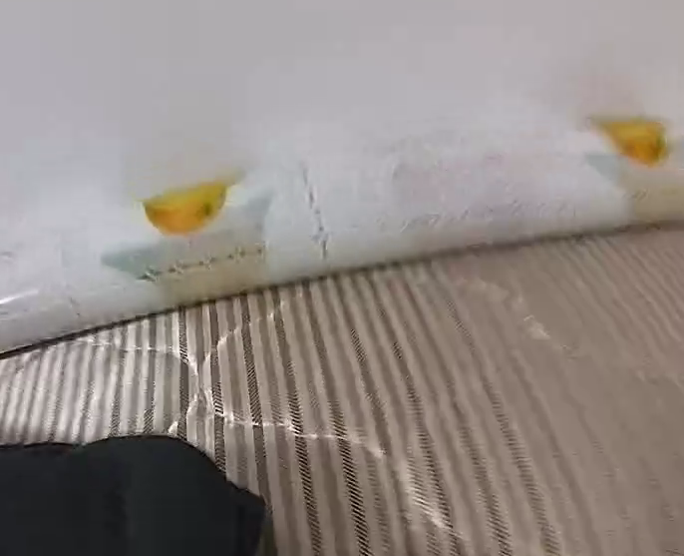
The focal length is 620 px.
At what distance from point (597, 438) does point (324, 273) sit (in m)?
0.143

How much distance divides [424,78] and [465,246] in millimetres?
86

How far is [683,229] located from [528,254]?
0.104 m

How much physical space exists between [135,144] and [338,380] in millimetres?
153

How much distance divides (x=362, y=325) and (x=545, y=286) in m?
0.091

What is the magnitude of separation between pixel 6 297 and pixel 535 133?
277mm

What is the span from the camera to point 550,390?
0.237m

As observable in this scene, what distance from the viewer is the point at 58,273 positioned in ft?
0.892

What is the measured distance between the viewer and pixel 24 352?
285mm

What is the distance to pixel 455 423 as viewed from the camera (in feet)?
0.742

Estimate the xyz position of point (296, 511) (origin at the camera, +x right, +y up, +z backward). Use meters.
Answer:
(-0.014, -0.079, -0.199)

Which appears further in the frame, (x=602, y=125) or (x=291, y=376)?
(x=602, y=125)

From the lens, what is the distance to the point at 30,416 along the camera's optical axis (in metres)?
0.248

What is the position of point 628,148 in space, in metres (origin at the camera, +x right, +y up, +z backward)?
(0.152, 0.076, -0.297)

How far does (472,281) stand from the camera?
0.290 meters

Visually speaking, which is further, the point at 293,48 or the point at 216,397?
the point at 293,48

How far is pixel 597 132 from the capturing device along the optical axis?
30.3cm

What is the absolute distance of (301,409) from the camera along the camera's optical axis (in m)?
0.237

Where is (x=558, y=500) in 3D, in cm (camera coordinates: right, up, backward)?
(7.9, -7.1, -19.6)

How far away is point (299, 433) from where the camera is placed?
22.8cm
